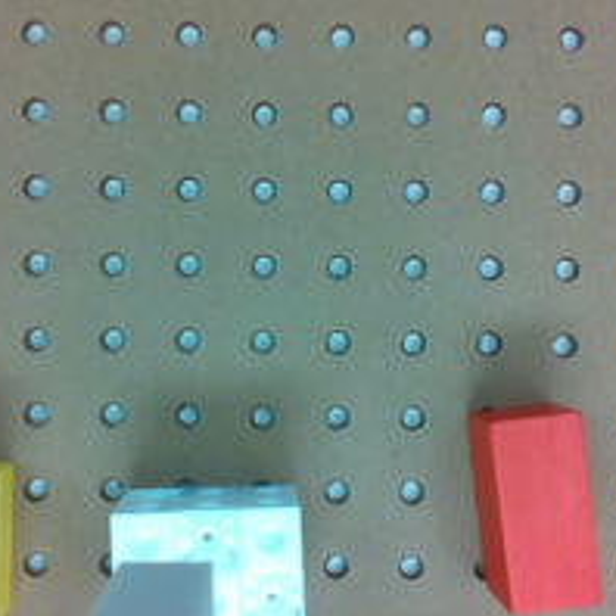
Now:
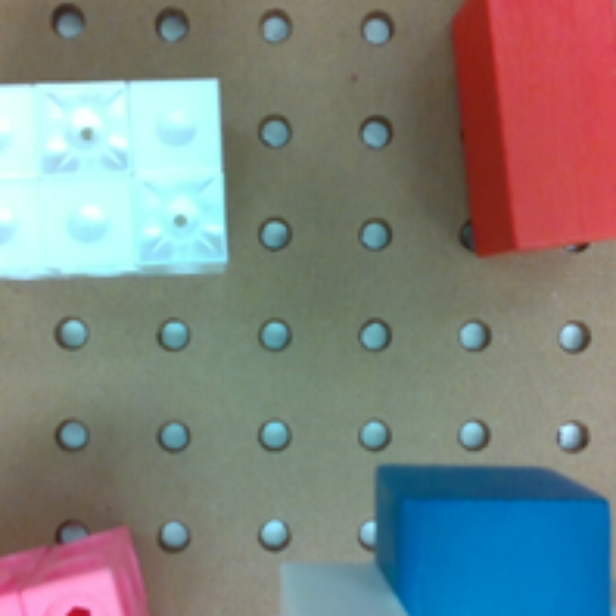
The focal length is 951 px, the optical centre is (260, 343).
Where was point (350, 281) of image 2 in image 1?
[391, 602]
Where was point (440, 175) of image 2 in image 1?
[459, 525]
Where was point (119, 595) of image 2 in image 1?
out of view
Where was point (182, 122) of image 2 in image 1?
[274, 535]
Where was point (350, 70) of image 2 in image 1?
[392, 448]
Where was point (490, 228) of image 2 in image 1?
[494, 577]
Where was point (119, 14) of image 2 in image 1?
[224, 409]
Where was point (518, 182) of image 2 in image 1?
[513, 566]
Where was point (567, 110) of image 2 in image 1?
[549, 516]
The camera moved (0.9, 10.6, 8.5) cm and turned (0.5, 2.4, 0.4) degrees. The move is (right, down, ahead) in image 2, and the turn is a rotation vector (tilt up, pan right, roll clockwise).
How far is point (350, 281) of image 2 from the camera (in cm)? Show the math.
Same point in image 1: (391, 602)
Lens distortion: small
Without the rotation = (391, 602) rotated by (-0.5, -2.4, -0.4) degrees = (353, 609)
Disparity in y = 609 - 281 = 328 px
Pixels from centre = 609 - 343 = 266 px
Depth = (focal length * move down - pixels from centre * move ahead) / disparity = (951 * 10.6 - 266 * 8.5) / 328 = (10080.6 - 2261) / 328 = 7819.6 / 328 = 23.8 cm
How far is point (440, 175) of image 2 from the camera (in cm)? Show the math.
Same point in image 1: (459, 525)
Lens distortion: small
Without the rotation = (459, 525) rotated by (-0.5, -2.4, -0.4) degrees = (419, 531)
Disparity in y = 531 - 175 = 356 px
Pixels from centre = 531 - 343 = 188 px
Depth = (focal length * move down - pixels from centre * move ahead) / disparity = (951 * 10.6 - 188 * 8.5) / 356 = (10080.6 - 1598) / 356 = 8482.6 / 356 = 23.8 cm
